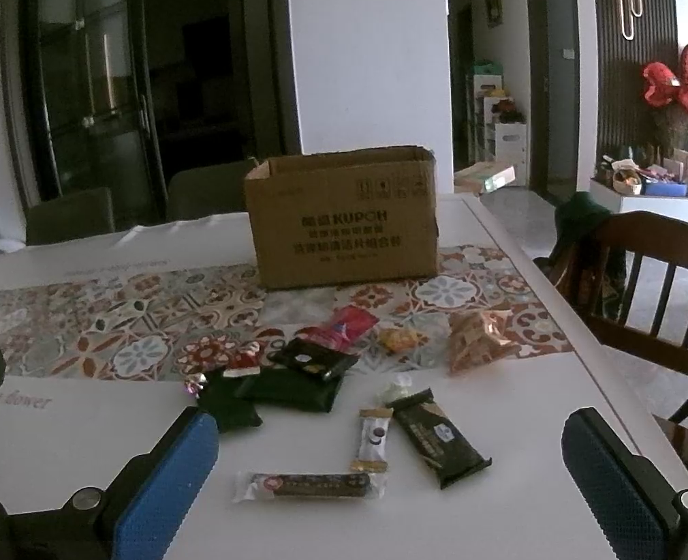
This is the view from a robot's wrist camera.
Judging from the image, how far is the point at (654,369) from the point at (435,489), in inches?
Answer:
About 60.4 inches
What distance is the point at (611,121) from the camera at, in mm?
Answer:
About 2107 millimetres
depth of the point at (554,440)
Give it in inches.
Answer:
About 10.8 inches
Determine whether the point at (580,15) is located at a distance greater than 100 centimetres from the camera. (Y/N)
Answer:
Y
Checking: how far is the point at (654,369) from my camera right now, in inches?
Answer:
About 50.1 inches
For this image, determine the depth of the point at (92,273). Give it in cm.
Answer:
About 72.5 centimetres
